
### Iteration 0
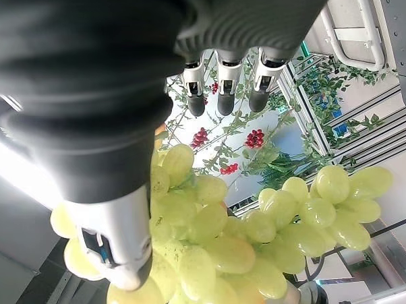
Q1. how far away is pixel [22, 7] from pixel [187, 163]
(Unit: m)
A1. Estimated: 0.091 m.

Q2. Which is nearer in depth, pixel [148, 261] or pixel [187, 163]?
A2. Pixel [148, 261] is closer to the camera.

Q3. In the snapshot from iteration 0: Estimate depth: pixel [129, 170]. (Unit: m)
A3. Around 0.060 m.

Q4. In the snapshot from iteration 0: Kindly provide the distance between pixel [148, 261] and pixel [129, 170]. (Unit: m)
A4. Roughly 0.041 m.


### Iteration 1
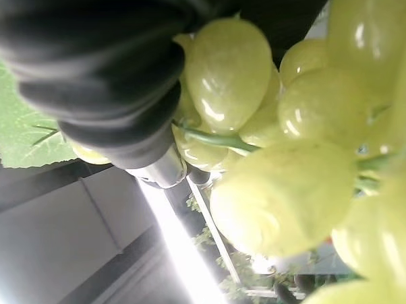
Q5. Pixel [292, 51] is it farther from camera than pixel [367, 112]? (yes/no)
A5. Yes.

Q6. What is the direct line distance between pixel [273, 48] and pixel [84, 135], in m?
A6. I'd say 0.084 m.

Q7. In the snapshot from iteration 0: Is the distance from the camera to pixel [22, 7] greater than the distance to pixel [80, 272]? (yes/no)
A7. No.

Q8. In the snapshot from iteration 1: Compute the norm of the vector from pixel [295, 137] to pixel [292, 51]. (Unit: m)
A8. Looks like 0.037 m.

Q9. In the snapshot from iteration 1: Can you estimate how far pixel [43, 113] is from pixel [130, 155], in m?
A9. I'd say 0.030 m.

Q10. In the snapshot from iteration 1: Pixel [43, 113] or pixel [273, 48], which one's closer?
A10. Pixel [43, 113] is closer to the camera.

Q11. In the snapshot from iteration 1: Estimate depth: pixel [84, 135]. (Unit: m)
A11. About 0.067 m.

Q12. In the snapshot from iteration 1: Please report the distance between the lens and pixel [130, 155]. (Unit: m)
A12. Approximately 0.081 m.

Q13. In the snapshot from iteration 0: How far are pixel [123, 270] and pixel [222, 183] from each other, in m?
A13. I'd say 0.069 m.

